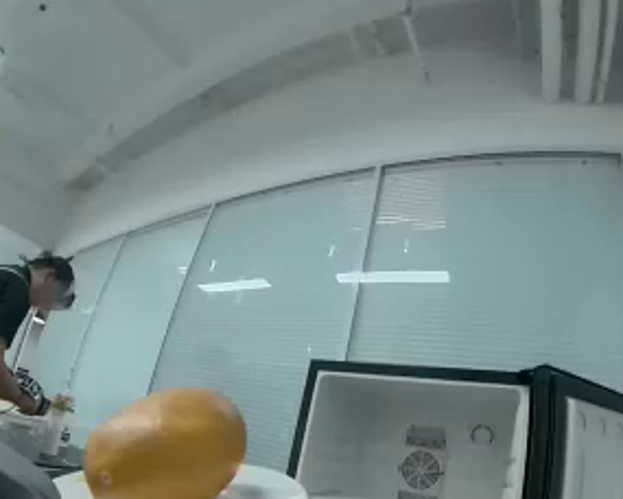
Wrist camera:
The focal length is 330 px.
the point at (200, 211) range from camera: 2249 millimeters
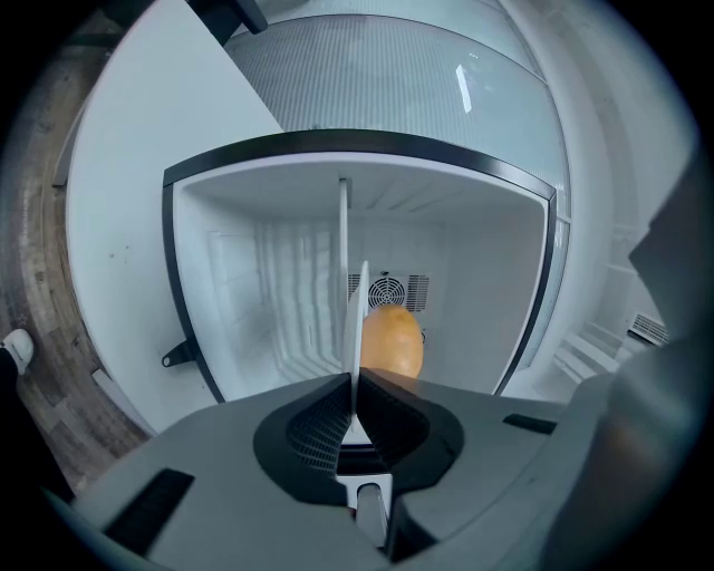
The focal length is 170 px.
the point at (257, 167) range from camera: 105 millimeters
